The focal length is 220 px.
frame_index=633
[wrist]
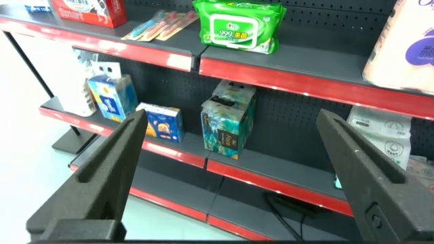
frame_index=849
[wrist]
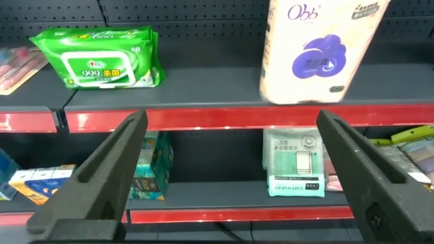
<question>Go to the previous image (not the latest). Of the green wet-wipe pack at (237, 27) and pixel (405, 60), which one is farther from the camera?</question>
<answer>The green wet-wipe pack at (237, 27)</answer>
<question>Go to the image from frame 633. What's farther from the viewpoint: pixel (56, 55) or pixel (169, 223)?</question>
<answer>Pixel (169, 223)</answer>
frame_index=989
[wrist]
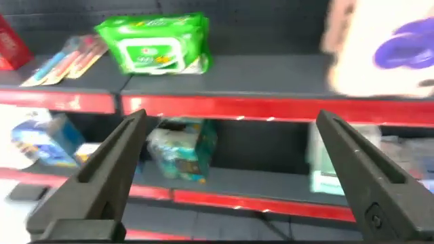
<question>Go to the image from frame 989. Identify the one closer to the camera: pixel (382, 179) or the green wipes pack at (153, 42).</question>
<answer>Pixel (382, 179)</answer>
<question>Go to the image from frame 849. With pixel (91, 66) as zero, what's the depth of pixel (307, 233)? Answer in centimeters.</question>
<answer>55.1 cm</answer>
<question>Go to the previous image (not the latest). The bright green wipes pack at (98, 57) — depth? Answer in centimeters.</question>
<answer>38.2 cm</answer>
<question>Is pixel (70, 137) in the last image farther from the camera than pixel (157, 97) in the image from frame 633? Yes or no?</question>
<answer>No</answer>
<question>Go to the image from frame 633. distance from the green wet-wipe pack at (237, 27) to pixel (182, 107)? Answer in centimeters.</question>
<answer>55.0 cm</answer>
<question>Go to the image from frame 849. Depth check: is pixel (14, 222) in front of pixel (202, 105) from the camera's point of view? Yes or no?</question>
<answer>No</answer>
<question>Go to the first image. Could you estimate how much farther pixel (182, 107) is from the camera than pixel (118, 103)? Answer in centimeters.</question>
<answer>17.9 cm</answer>
